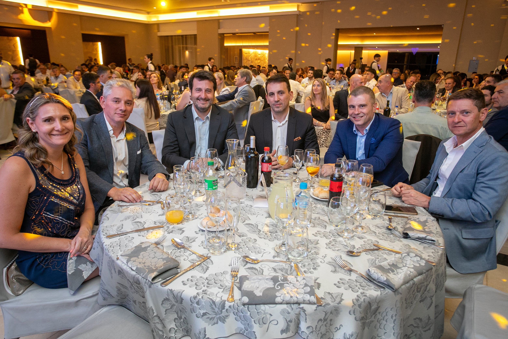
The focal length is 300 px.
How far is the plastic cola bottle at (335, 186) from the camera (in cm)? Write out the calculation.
Opposite edges: (335, 163), (330, 201)
Physical size across the view ≈ 21.2 cm
Size in pixels = sqrt((335 - 330)^2 + (201 - 163)^2) = 38 px
Distance = focal length * physical size / size in pixels = 300 * 21.2 / 38 = 167.4 cm
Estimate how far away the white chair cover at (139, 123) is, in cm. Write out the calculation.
Opposite edges: (142, 108), (147, 140)
Physical size across the view ≈ 41.2 cm
Size in pixels = sqrt((147 - 142)^2 + (140 - 108)^2) = 32 px
Distance = focal length * physical size / size in pixels = 300 * 41.2 / 32 = 386.2 cm
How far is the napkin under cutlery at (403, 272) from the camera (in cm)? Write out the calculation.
Opposite edges: (366, 272), (431, 266)
Physical size across the view ≈ 25.2 cm
Size in pixels = sqrt((431 - 366)^2 + (272 - 266)^2) = 65 px
Distance = focal length * physical size / size in pixels = 300 * 25.2 / 65 = 116.3 cm
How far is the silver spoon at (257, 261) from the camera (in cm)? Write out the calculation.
Opposite edges: (241, 257), (290, 263)
Physical size across the view ≈ 20.2 cm
Size in pixels = sqrt((290 - 241)^2 + (263 - 257)^2) = 49 px
Distance = focal length * physical size / size in pixels = 300 * 20.2 / 49 = 123.7 cm
